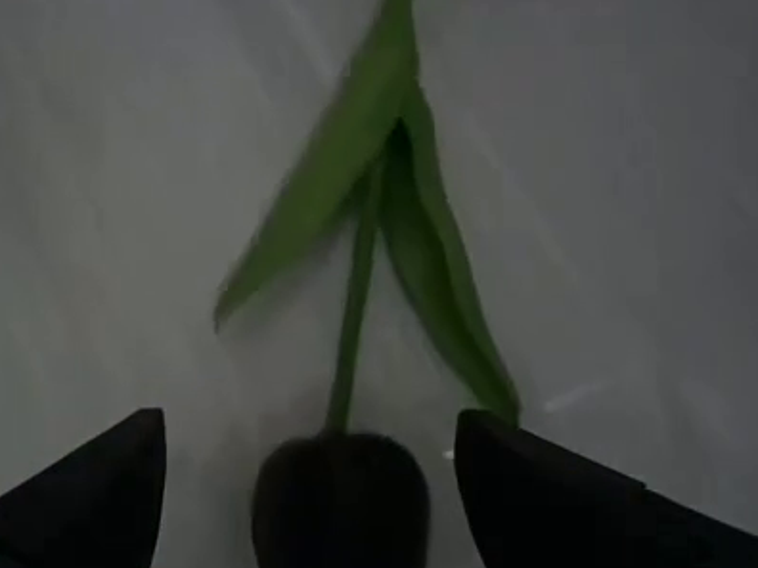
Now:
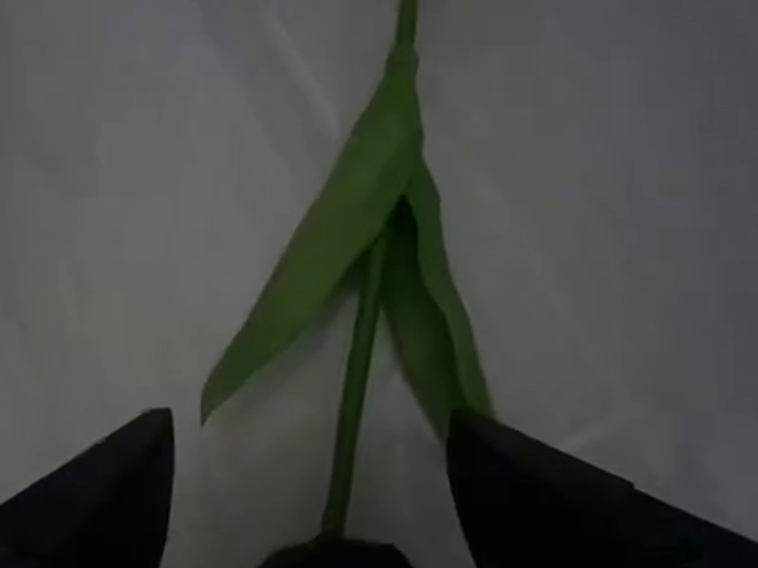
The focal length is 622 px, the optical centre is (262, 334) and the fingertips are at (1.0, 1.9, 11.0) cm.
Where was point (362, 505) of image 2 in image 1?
[363, 402]
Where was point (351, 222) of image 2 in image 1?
[352, 144]
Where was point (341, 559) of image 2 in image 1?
[345, 460]
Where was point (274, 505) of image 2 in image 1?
[281, 402]
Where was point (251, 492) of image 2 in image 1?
[260, 390]
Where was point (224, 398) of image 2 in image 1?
[236, 308]
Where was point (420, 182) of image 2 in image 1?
[415, 104]
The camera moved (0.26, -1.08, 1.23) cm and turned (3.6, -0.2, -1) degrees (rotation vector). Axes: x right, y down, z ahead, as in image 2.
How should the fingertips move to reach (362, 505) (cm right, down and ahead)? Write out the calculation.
In image 1: (363, 402)
Lens distortion: small
With the camera's turn undone = (363, 402) rotated by (-3.6, 0.2, 1) degrees = (365, 444)
Parallax in y = 444 - 505 = -61 px
Pixels from centre = 444 - 334 = 110 px
Depth = (focal length * move down - pixels from centre * move ahead) / parallax = (622 * (-1.08) - 110 * 1.23) / (-61) = (-671.76 - 135.3) / (-61) = -807.06 / (-61) = 13.2 cm
Right of the camera = (x - centre x) * depth / focal length = (362 - 262) * 13.2 / 622 = 2.1 cm
Down from the camera = (y - centre y) * depth / focal length = (505 - 334) * 13.2 / 622 = 3.6 cm
From the fingertips = (right, down, depth) - fingertips = (2.1, 3.6, 13.2) - (1.0, 1.9, 11.0) = (1.1, 1.7, 2.2) cm
Between the fingers? no
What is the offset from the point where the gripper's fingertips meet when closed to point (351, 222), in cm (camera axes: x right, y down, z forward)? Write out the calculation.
In image 1: (352, 144)
Lens distortion: small
With the camera's turn undone = (352, 144) rotated by (-3.6, 0.2, 1) degrees = (356, 187)
Parallax in y = 187 - 222 = -35 px
Pixels from centre = 187 - 334 = -147 px
Depth = (focal length * move down - pixels from centre * move ahead) / parallax = (622 * (-1.08) - (-147) * 1.23) / (-35) = (-671.76 - (-180.81)) / (-35) = -490.95 / (-35) = 14.0 cm
Right of the camera = (x - centre x) * depth / focal length = (351 - 262) * 14.0 / 622 = 2.0 cm
Down from the camera = (y - centre y) * depth / focal length = (222 - 334) * 14.0 / 622 = -2.5 cm
From the fingertips = (right, down, depth) - fingertips = (2.0, -2.5, 14.0) - (1.0, 1.9, 11.0) = (1.0, -4.4, 3.0) cm
Between the fingers? no
